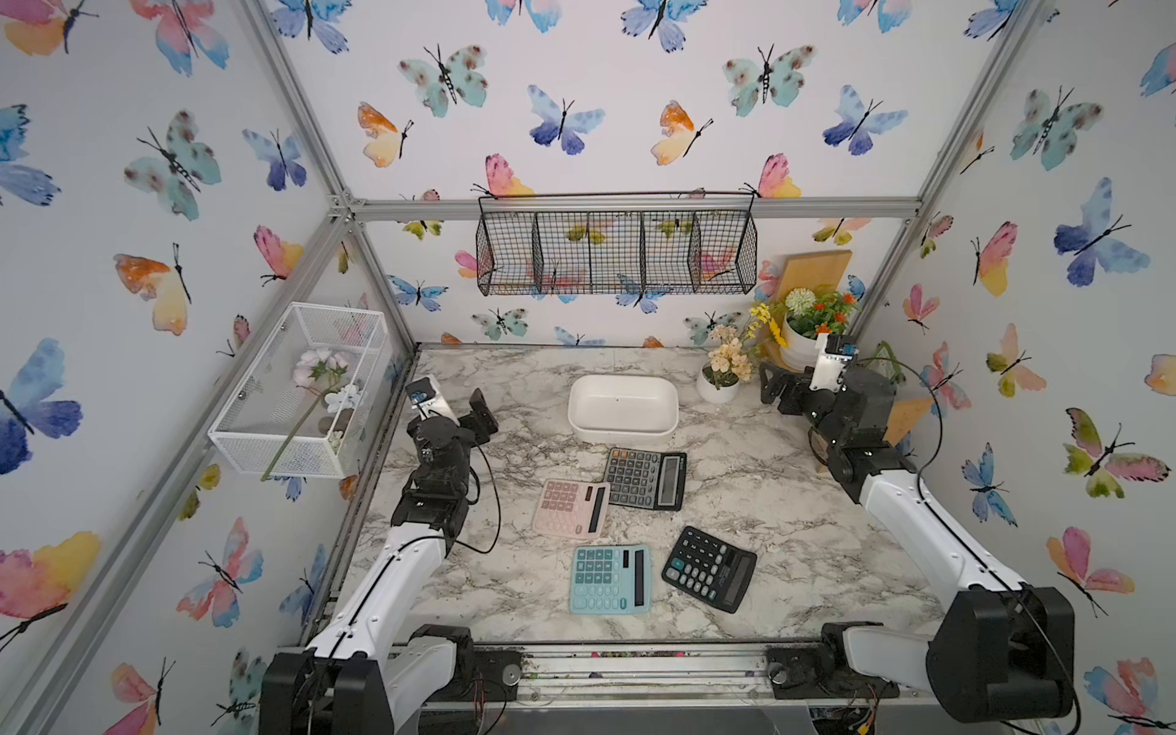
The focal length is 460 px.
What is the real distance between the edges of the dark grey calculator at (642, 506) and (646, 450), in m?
0.126
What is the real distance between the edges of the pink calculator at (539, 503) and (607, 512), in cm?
14.4
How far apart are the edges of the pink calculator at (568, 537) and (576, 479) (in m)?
0.117
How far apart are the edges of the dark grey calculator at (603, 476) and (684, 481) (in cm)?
17.0
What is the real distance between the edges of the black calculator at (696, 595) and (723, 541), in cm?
10.9
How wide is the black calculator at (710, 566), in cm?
14.2
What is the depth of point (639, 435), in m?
0.986
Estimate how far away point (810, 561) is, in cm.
87.8
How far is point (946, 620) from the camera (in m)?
0.440
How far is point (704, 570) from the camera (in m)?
0.842
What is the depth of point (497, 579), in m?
0.854
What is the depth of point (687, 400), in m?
1.124
